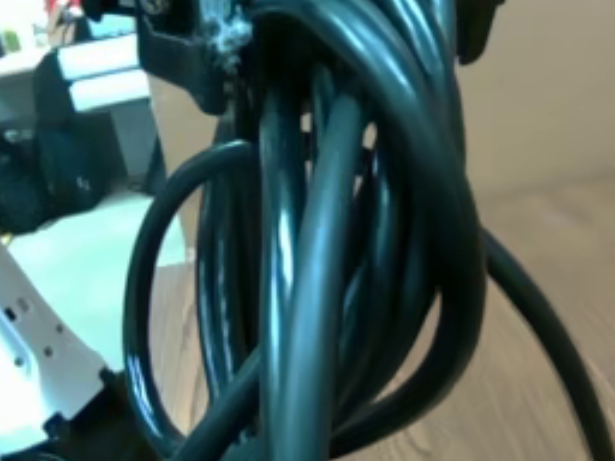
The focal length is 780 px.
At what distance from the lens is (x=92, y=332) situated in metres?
2.786

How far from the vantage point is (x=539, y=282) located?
32.43 inches

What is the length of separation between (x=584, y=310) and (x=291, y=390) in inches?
29.02

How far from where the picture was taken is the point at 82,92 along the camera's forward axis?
59.77 inches

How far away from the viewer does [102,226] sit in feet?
12.384

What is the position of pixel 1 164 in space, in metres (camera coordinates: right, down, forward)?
(-1.464, -0.313, 3.716)

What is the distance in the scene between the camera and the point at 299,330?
8.2 cm

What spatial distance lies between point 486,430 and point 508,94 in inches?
20.63

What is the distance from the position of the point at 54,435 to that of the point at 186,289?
531mm

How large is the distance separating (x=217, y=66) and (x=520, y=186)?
3.260 feet

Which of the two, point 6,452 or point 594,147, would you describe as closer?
point 6,452

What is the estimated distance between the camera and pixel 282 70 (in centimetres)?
10.1

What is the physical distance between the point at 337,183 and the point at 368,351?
2.1cm

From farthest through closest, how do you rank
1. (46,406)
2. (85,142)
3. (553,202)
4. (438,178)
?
(85,142) > (553,202) > (46,406) > (438,178)

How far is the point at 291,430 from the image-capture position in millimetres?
78

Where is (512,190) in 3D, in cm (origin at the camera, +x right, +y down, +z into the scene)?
(27.5, -5.2, 105.4)

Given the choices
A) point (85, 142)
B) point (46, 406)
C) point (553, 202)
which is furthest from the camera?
point (85, 142)

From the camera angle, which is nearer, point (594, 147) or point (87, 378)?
point (87, 378)

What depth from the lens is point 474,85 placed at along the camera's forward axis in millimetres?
999

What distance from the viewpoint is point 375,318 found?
93 millimetres

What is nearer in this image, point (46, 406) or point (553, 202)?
point (46, 406)

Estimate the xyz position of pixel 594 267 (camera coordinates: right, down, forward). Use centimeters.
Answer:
(30.5, 4.0, 83.3)

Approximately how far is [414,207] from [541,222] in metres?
0.911
